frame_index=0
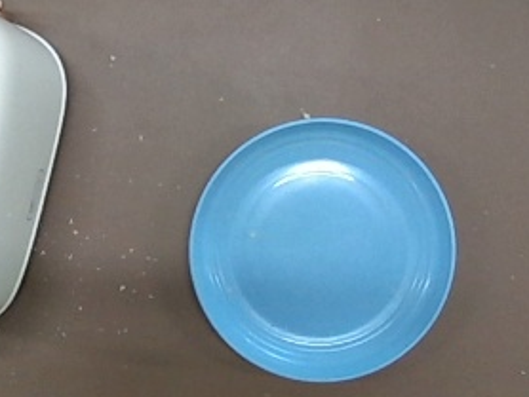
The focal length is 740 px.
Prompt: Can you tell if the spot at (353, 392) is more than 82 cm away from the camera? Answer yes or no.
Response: No.

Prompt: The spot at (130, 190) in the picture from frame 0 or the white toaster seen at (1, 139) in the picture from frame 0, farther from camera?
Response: The spot at (130, 190) in the picture from frame 0.

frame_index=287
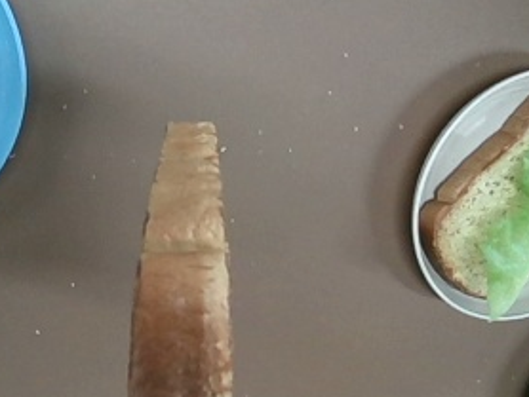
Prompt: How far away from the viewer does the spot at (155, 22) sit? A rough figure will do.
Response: Approx. 44 cm.

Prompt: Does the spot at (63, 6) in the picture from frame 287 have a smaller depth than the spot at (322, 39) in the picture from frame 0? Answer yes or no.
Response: Yes.

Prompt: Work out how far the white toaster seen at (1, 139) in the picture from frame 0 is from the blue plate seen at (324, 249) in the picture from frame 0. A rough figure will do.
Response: Approx. 26 cm.

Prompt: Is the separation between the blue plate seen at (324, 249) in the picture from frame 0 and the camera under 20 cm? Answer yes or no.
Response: No.

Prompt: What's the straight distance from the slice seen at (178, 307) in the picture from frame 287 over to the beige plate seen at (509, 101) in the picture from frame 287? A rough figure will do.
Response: Approx. 44 cm.

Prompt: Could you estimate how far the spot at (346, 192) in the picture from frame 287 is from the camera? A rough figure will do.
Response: Approx. 52 cm.

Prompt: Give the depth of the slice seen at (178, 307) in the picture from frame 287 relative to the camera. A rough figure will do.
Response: Approx. 14 cm.

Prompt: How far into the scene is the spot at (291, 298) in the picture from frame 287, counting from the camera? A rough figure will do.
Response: Approx. 54 cm.

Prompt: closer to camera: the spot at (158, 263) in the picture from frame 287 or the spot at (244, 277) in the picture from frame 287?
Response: The spot at (158, 263) in the picture from frame 287.

